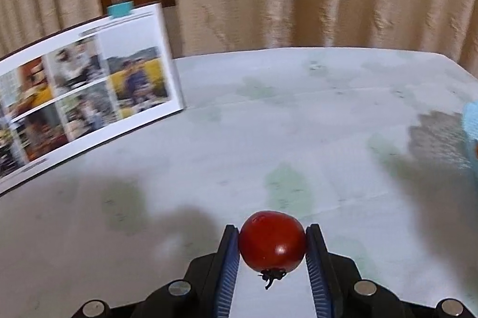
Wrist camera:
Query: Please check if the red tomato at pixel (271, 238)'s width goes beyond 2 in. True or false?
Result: false
